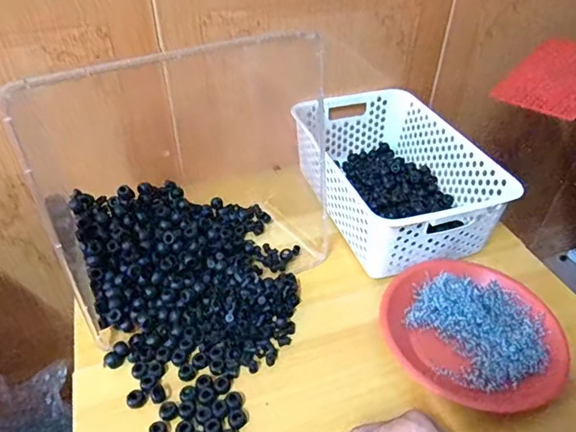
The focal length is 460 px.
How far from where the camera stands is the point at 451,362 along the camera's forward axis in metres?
0.50

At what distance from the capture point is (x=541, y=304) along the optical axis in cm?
53.0

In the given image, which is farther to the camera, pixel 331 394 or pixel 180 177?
pixel 180 177

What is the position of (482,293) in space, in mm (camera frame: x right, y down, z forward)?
(233, 93, 551)

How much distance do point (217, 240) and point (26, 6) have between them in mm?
349

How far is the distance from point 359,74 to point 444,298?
14.81 inches

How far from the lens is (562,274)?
1.31m

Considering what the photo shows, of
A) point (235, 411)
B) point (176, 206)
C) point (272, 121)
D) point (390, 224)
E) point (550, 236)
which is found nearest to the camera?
point (235, 411)

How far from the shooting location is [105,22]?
561mm

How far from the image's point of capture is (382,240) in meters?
0.55

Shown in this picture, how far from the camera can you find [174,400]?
1.507 ft

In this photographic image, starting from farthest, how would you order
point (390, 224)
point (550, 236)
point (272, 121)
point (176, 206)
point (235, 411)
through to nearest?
point (550, 236) → point (272, 121) → point (176, 206) → point (390, 224) → point (235, 411)

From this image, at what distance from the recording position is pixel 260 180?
29.02 inches

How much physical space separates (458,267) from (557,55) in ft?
1.16

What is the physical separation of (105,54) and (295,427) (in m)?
0.50

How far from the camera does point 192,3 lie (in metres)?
0.58

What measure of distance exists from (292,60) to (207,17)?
0.14m

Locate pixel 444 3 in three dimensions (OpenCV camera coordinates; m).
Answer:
(0.240, -0.324, 0.701)

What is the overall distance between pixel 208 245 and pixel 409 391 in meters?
0.29

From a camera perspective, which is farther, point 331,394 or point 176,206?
point 176,206

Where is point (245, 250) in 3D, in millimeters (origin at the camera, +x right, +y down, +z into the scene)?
(-57, 46, 614)

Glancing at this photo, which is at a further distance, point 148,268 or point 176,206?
point 176,206

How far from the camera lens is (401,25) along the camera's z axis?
27.27 inches
